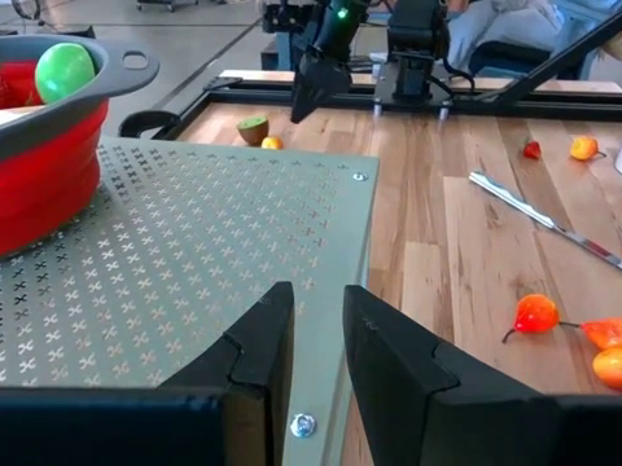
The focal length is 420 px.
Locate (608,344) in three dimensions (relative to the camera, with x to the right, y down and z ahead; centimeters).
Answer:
(23.0, 8.7, 34.0)

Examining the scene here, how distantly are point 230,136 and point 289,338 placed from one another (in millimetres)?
625

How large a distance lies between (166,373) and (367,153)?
1.667 feet

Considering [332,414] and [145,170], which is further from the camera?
[145,170]

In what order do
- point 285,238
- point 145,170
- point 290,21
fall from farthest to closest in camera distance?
1. point 290,21
2. point 145,170
3. point 285,238

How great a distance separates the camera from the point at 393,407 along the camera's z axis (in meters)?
0.072

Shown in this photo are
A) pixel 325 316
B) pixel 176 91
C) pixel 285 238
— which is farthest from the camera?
pixel 176 91

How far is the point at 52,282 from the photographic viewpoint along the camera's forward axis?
201 millimetres

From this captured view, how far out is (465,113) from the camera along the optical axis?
71.4 cm

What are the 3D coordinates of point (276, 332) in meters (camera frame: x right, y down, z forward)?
(-0.006, 0.018, 0.076)

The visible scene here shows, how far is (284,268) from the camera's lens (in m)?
0.212

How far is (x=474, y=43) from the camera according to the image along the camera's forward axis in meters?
1.770

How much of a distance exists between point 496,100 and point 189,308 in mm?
667

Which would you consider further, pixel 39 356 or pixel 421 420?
pixel 39 356

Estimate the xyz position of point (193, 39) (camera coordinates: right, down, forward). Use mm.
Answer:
(-1226, -2019, 4280)

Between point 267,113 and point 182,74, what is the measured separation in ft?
10.314

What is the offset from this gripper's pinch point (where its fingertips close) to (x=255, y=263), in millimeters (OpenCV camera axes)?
(-30, -4, 105)

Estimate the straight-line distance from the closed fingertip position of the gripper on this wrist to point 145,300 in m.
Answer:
0.116

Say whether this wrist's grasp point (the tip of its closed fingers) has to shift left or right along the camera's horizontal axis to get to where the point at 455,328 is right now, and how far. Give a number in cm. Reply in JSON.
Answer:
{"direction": "right", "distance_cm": 12.3}

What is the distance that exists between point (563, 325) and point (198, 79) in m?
3.573

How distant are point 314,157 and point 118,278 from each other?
0.516ft

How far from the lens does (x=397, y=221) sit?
491 mm

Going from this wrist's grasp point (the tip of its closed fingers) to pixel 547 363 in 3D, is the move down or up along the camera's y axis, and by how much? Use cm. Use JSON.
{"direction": "down", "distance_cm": 8.4}

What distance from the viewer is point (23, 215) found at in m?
0.200

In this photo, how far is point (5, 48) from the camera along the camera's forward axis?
0.275 meters

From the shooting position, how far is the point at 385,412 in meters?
0.076

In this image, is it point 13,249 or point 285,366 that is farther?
point 13,249
